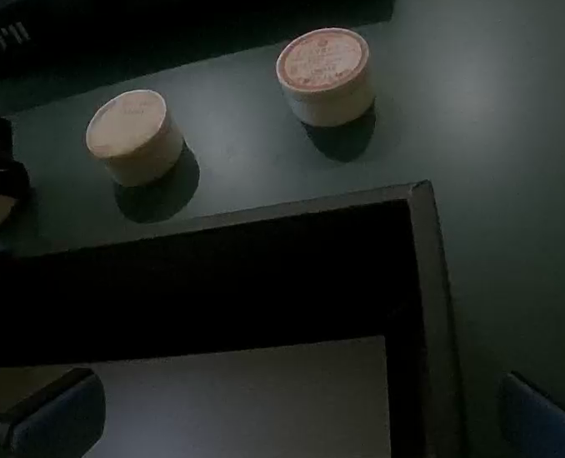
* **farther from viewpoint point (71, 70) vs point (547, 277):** point (71, 70)
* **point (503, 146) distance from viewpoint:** 23.0 centimeters
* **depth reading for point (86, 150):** 29.5 centimeters
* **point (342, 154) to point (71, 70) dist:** 18.1 centimeters
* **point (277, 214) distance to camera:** 16.8 centimeters
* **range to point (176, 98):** 29.5 centimeters
